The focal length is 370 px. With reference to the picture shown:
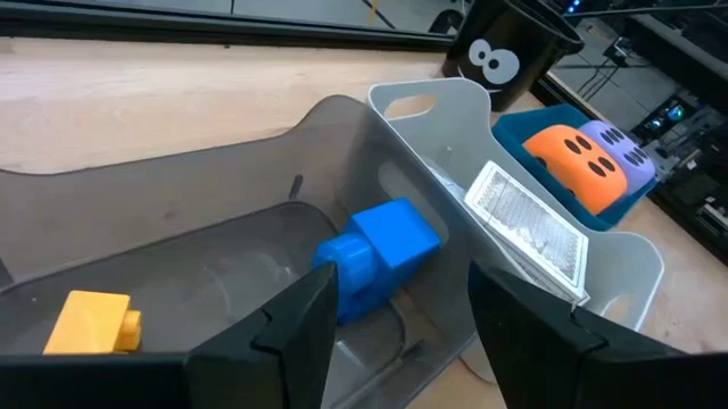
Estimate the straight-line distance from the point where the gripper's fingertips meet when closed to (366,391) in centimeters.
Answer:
11.6

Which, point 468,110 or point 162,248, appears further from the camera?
point 468,110

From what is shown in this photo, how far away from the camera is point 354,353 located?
0.205 metres

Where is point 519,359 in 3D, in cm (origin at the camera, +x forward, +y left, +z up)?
(7.8, -3.2, -3.2)

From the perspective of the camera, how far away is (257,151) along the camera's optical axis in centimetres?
21.9

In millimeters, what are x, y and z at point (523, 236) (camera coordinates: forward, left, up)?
(236, -101, -18)

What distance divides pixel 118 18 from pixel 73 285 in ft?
0.713

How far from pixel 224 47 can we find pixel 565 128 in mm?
315

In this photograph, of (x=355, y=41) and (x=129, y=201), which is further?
(x=355, y=41)

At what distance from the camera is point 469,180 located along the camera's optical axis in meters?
0.333

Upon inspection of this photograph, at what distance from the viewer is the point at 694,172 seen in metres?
0.492

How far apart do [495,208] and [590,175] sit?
0.101 meters

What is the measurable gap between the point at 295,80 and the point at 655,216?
50.0 cm

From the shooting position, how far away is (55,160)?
0.204 metres

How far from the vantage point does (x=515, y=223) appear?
0.242m

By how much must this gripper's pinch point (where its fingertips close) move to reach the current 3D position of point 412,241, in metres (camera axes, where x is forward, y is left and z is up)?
(0.074, -0.012, 0.003)

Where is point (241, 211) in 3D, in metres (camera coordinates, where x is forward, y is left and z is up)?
(0.234, 0.079, -0.002)

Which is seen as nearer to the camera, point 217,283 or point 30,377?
point 30,377

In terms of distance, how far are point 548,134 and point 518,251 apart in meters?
0.130

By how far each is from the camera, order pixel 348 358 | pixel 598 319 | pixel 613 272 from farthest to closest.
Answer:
pixel 613 272 > pixel 348 358 > pixel 598 319

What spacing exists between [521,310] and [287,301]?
0.048m

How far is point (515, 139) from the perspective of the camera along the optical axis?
1.009 ft

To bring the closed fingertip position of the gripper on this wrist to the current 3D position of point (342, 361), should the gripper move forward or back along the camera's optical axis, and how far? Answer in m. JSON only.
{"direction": "forward", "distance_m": 0.091}

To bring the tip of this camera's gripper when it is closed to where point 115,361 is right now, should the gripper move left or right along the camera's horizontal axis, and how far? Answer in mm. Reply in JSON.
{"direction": "left", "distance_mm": 34}

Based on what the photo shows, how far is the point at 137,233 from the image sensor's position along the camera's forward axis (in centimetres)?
19.3

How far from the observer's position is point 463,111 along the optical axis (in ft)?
1.038

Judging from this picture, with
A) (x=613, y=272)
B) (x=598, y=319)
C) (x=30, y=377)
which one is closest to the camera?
(x=30, y=377)
